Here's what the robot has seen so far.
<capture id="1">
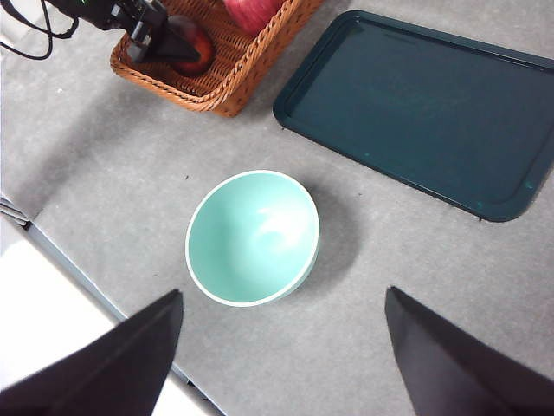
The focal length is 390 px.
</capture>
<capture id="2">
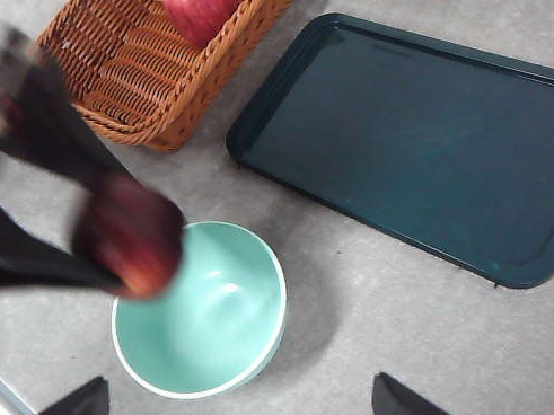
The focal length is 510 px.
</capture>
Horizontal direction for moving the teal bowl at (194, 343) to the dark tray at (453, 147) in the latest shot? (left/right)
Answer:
Right.
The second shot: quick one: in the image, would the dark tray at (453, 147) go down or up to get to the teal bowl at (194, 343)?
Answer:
Down.
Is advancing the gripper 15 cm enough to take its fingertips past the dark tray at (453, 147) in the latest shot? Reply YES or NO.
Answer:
NO.
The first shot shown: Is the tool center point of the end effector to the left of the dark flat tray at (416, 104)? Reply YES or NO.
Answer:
YES.
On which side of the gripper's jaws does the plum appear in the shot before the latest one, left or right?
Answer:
Left.
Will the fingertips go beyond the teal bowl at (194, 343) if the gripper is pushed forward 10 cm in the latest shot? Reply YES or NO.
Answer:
NO.
